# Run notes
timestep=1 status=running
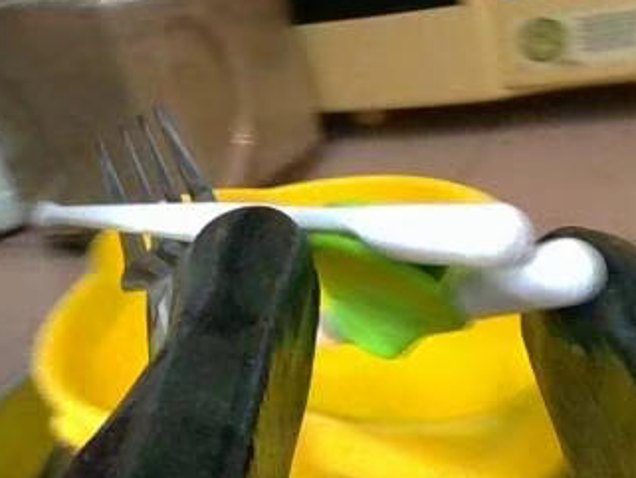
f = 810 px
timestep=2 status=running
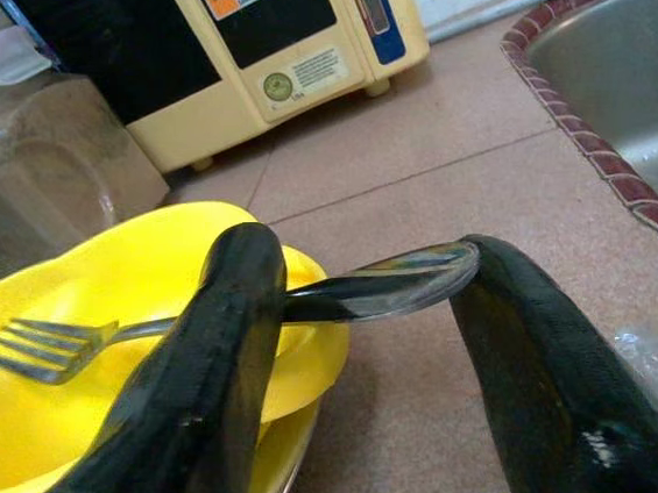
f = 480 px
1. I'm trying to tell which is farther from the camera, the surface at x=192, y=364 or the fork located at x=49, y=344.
The fork located at x=49, y=344
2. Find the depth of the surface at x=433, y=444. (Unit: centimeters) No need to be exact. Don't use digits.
Thirteen centimetres
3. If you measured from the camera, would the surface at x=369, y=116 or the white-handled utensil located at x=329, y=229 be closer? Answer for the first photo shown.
The white-handled utensil located at x=329, y=229
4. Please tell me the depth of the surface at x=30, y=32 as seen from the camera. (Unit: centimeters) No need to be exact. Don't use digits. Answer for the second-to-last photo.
Thirty centimetres
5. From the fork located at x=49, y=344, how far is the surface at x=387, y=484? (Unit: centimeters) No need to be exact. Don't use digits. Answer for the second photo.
Fourteen centimetres
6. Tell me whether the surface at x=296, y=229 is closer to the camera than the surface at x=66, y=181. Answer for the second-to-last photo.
Yep
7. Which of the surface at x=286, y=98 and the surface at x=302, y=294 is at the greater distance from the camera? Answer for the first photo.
The surface at x=286, y=98
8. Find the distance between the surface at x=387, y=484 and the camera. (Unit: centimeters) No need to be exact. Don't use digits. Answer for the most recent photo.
Twelve centimetres
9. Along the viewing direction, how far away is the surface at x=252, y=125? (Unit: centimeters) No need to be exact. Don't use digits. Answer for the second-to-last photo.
Thirty-three centimetres
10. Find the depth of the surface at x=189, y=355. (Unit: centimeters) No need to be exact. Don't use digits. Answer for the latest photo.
Six centimetres
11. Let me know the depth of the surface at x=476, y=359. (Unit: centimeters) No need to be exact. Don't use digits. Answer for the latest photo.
Nine centimetres
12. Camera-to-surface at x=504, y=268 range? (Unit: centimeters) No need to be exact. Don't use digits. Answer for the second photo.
Eight centimetres
